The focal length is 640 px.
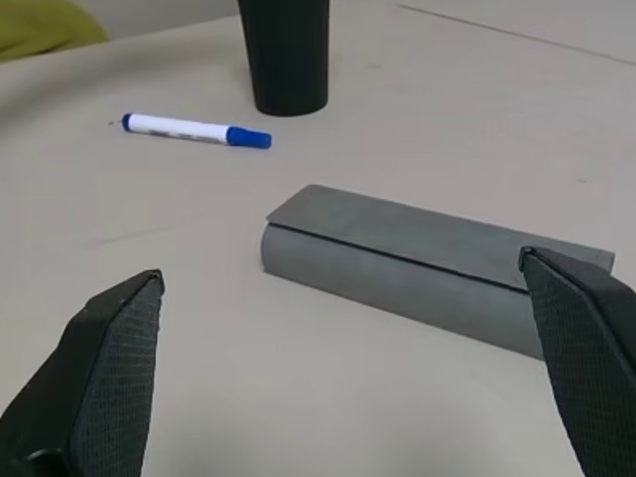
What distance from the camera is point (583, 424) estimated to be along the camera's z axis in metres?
0.099

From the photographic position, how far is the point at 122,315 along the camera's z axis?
0.352ft

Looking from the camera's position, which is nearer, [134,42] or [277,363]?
[277,363]

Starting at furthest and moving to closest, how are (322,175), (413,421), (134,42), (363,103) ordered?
1. (134,42)
2. (363,103)
3. (322,175)
4. (413,421)

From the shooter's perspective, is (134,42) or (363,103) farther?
(134,42)

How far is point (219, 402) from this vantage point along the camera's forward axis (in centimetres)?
25.6

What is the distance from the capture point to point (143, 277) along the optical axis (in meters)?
0.124

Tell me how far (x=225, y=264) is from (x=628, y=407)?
0.873 ft

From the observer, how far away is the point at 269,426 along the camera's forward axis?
0.806ft

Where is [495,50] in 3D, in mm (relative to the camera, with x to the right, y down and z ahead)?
(170, -181, 615)

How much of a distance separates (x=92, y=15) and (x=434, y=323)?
98.0cm

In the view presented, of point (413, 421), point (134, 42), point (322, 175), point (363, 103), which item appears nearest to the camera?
point (413, 421)

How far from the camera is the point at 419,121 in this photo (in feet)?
1.582

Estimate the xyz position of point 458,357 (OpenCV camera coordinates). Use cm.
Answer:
(6.2, 5.2, 27.8)

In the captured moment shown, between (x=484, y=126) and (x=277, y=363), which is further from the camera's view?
(x=484, y=126)

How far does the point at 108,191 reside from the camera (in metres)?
0.399

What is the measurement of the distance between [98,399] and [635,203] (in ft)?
1.200

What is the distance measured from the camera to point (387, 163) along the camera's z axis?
1.392ft

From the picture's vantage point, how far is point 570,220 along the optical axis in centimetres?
36.5

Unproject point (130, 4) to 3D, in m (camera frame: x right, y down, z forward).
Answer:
(-0.328, -0.411, 1.099)

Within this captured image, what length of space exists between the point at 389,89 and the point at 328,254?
287 mm

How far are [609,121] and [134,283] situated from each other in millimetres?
447

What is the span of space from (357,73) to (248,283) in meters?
0.314
